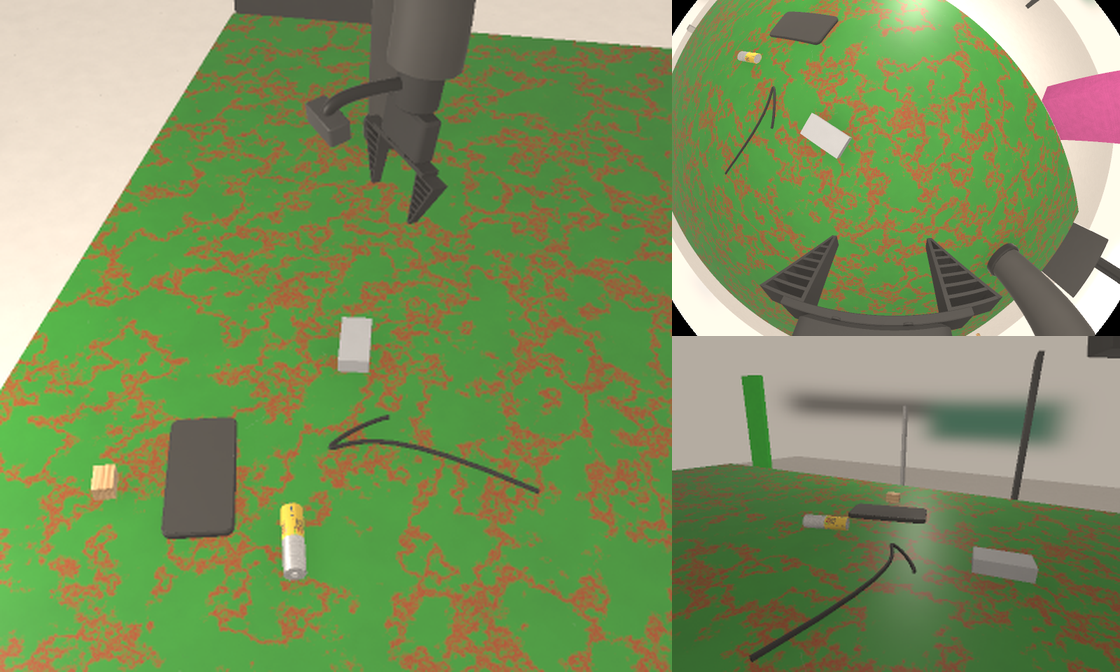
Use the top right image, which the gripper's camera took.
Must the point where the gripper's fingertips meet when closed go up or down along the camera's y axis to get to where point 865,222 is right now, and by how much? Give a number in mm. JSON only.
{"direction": "down", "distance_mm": 25}

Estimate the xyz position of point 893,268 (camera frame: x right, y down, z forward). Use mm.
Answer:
(-5, 189, 265)

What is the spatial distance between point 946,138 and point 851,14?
0.283 meters

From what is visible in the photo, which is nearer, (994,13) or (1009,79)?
(1009,79)

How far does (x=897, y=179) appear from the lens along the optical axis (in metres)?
0.241

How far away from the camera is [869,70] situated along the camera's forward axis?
0.214 m

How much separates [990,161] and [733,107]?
51.0 centimetres

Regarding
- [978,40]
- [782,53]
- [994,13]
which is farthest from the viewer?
[994,13]

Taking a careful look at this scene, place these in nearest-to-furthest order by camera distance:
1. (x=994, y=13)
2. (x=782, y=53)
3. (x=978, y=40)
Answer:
(x=782, y=53)
(x=978, y=40)
(x=994, y=13)

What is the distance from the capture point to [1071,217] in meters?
0.324

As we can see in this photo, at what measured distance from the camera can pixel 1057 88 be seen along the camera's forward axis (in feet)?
2.485

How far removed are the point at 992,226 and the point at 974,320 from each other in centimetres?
42.6

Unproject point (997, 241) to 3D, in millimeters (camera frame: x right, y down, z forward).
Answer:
(222, 162, 281)

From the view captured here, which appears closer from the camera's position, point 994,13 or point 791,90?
point 791,90

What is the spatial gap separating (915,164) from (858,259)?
19.6cm

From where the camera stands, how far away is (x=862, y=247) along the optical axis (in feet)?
0.828

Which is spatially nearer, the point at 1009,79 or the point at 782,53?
the point at 782,53

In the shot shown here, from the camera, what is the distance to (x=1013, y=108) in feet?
0.796

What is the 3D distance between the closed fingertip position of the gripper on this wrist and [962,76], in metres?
0.269

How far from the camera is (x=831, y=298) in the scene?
26.7 centimetres

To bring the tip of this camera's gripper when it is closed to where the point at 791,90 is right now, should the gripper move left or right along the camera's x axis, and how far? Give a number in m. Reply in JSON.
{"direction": "left", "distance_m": 0.159}

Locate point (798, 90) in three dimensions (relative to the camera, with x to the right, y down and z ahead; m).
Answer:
(-0.155, -0.124, 0.207)

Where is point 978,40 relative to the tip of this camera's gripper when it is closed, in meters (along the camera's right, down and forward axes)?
(0.173, -0.310, 0.095)

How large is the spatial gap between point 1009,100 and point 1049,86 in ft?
4.814

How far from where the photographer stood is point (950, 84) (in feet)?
0.745

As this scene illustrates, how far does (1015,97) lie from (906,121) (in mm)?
234

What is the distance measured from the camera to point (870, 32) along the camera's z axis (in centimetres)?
20.2
